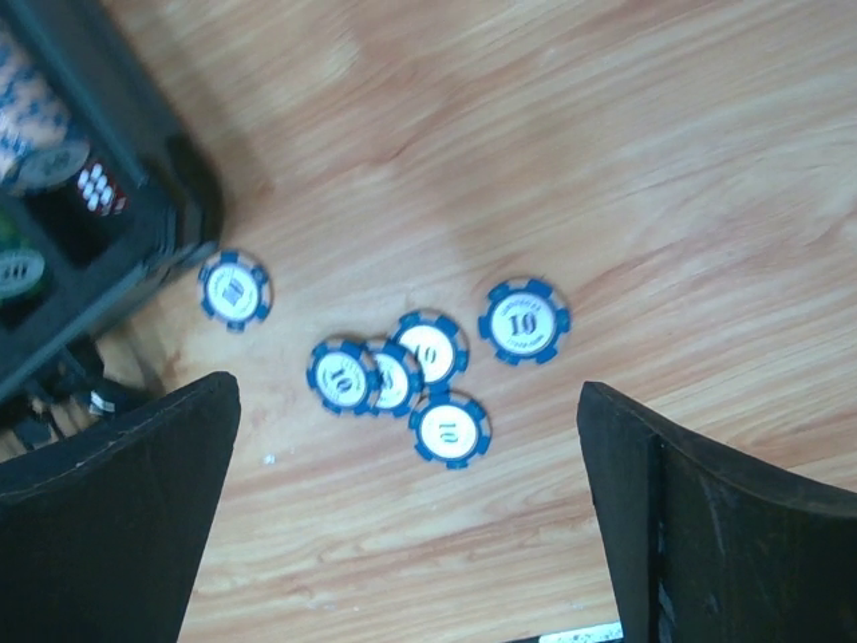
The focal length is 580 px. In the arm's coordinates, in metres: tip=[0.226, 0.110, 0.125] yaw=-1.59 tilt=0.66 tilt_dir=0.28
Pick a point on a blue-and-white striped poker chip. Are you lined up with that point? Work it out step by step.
Blue-and-white striped poker chip: at (526, 320)
Spot straight below the gripper: (474, 296)
Offset right in the picture: about 0.024 m
Offset up in the picture: about -0.010 m
Picture right, in the arm's axes = (cos(yaw), sin(yaw)) = (cos(-1.59), sin(-1.59)) = (-0.019, -1.000)
Picture up, in the arm's axes = (-sin(yaw), cos(yaw)) = (1.000, -0.019)
Move = offset right * picture right + offset up * picture up = 0.024 * (-0.019, -1.000) + (-0.010) * (1.000, -0.019) = (-0.010, -0.024) m
New position = tip + move = (0.226, 0.110) + (-0.010, -0.024) = (0.216, 0.086) m
Distance to move = sqrt((-0.010)^2 + (-0.024)^2) = 0.026 m
Lined up (within 0.02 m)? 0.026 >= 0.02, so no
